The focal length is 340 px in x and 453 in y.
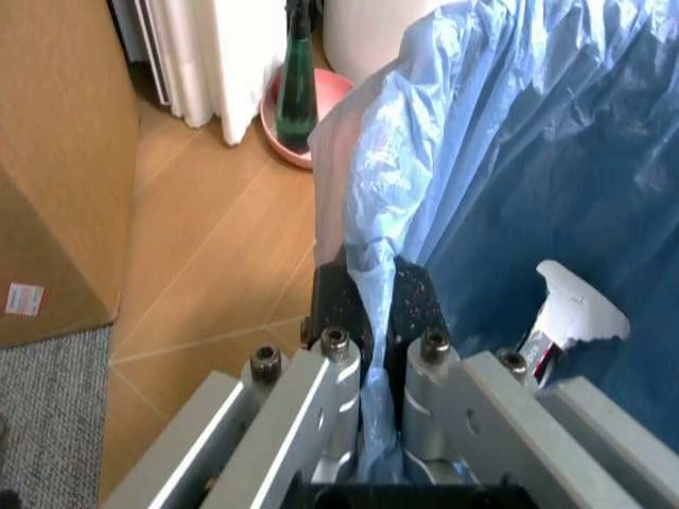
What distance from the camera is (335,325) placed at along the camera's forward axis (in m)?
0.097

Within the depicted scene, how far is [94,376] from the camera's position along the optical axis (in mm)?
422

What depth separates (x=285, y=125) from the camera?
1.908ft

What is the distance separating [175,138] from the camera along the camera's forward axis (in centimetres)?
60.1

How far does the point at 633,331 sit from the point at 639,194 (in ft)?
0.220

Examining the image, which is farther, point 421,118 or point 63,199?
point 63,199

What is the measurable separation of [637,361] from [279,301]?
0.391m

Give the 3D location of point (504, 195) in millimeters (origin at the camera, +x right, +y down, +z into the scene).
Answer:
(103, -27, 208)

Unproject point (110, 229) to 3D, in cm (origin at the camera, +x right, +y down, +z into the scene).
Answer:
(-29.1, -2.4, 44.3)

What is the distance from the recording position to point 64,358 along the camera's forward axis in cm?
42.3

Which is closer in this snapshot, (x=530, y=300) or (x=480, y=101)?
(x=480, y=101)

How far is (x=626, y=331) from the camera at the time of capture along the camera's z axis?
21.1 centimetres

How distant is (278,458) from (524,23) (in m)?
0.153

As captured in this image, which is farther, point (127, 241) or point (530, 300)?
point (127, 241)

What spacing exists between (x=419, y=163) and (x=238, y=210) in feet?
1.565

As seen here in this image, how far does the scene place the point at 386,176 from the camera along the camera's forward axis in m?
0.103

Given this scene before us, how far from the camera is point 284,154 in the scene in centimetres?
59.0

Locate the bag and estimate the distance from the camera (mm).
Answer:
(378,278), 98 mm
